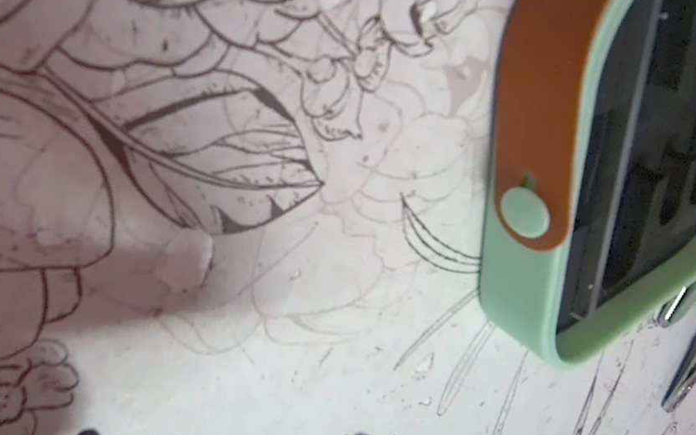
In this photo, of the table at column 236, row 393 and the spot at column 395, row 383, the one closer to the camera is the table at column 236, row 393.
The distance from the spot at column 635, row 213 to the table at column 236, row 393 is twelve centimetres.
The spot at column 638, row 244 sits nineteen centimetres from the camera.
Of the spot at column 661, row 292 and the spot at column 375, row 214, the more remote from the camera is the spot at column 661, row 292.
